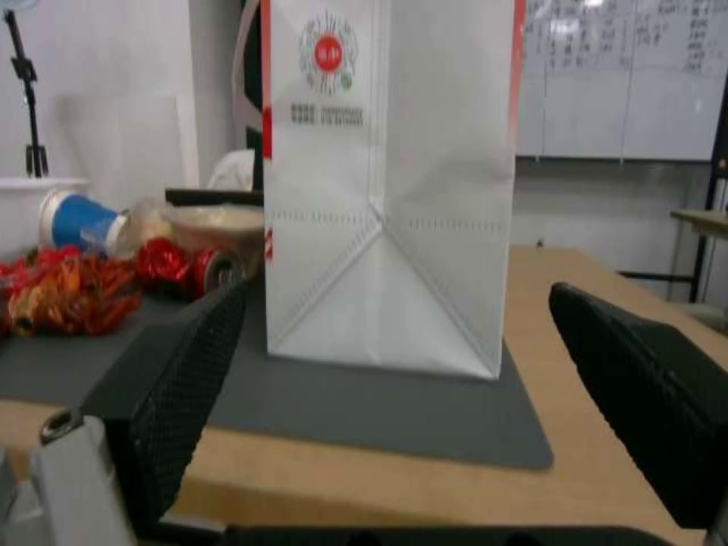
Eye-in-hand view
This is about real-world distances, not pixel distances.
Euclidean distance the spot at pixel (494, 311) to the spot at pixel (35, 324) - 16.5 inches
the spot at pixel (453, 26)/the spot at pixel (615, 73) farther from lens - the spot at pixel (615, 73)
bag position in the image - (387, 189)
